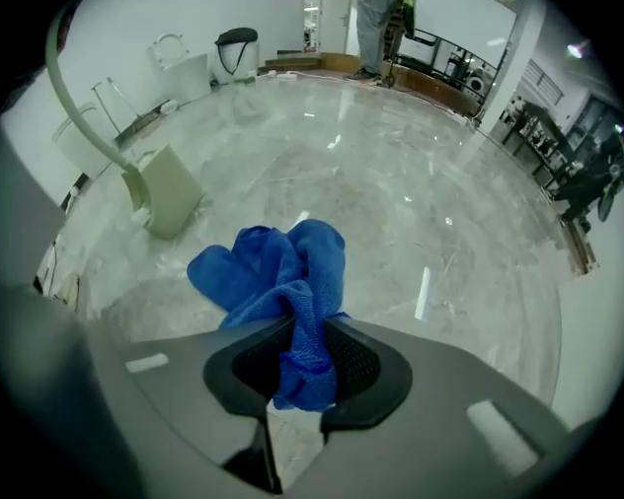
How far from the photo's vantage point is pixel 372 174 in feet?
0.794

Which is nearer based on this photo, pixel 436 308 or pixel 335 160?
pixel 436 308

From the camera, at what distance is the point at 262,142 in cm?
28.8

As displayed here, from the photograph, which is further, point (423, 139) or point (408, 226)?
point (423, 139)

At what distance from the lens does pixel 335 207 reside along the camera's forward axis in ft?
0.684

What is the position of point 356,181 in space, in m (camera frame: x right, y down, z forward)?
(0.076, -0.114, 0.232)

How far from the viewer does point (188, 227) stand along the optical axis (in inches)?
7.73

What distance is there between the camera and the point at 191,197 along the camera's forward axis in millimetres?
196

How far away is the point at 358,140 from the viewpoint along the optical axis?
0.293 metres

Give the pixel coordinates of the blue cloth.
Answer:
(282, 273)

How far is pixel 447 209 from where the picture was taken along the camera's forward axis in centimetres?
21.5

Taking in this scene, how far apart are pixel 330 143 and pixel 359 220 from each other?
0.211 metres

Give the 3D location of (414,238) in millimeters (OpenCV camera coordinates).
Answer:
(147, -15, 189)

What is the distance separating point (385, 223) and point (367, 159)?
158mm

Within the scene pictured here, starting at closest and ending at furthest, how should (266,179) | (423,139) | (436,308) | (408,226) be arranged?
(436,308), (408,226), (266,179), (423,139)

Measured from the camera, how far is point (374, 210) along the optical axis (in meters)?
0.207

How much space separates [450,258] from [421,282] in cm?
7.5

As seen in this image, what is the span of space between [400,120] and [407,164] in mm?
330
